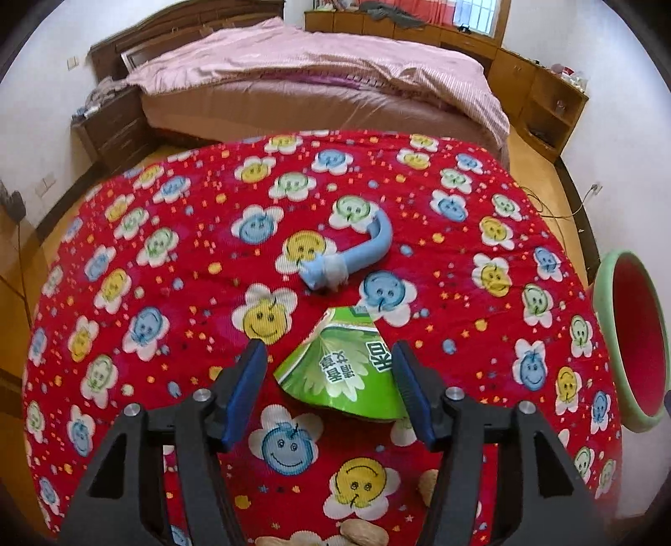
**What's the camera's distance to the green wrapper at pixel x=348, y=370 (m)? Return JSON.**
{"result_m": 0.109}

**what depth is the spot at x=391, y=94 at
Measure in m. Return JSON.**
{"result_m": 0.632}

**distance camera the spot at x=304, y=155
Measure in m. Return JSON.**
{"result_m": 0.234}

**whats closer to the camera the bent blue tube at pixel x=357, y=258 or the tabletop at pixel x=168, y=219
Return JSON.**
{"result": "bent blue tube"}

**What's the range from the camera to the spot at x=450, y=381 (m)? Return JSON.**
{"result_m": 0.127}

**From the camera, how far is the spot at x=401, y=422 (m)? Return JSON.**
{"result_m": 0.115}

**Depth-wise, the spot at x=186, y=195 or the spot at x=534, y=170: which comes first? Return JSON.**
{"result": "spot at x=186, y=195"}

**How far does the camera sit from the spot at x=272, y=188 (m)? Return JSON.**
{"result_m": 0.206}

